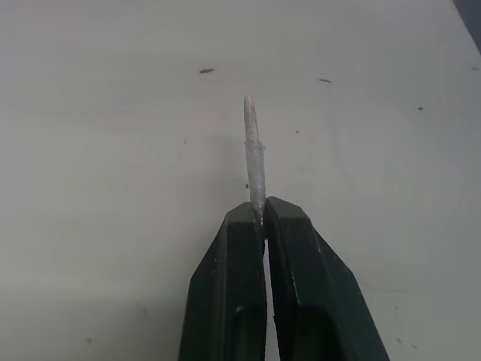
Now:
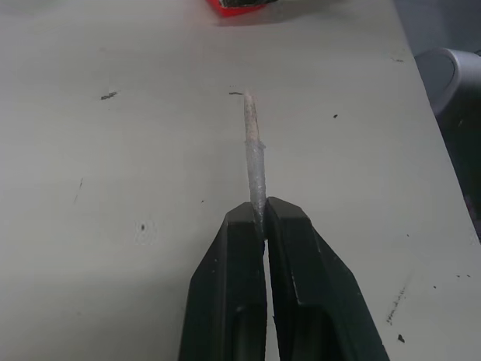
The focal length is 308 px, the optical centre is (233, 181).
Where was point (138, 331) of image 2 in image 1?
hidden
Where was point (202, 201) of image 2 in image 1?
[303, 161]
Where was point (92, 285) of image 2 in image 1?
[203, 222]
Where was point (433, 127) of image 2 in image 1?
out of view
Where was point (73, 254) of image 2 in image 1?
[183, 192]
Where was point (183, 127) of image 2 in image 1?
[280, 97]
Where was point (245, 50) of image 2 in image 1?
[331, 41]
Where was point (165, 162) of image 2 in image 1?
[266, 124]
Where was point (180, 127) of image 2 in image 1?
[277, 96]
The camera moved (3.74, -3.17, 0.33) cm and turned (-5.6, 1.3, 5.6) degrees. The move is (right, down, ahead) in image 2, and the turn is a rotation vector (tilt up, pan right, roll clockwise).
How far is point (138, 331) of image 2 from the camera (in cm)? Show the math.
Match in image 1: hidden, so can't triangulate
Estimated depth ≈ 10.1 cm
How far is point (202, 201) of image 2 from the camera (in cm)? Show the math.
Match in image 1: (303, 161)
Lens distortion: small
With the camera's turn undone = (303, 161) rotated by (5.6, -1.3, -5.6) degrees = (293, 124)
Shift in x = 293 − 202 = 91 px
Pixels from centre = 293 − 233 = 60 px
Depth = (focal length × move right − pixels from centre × move ahead) / shift = (308 × 3.74 − 60 × 0.33) / 91 = (1151.92 − 19.8) / 91 = 1132.12 / 91 = 12.4 cm
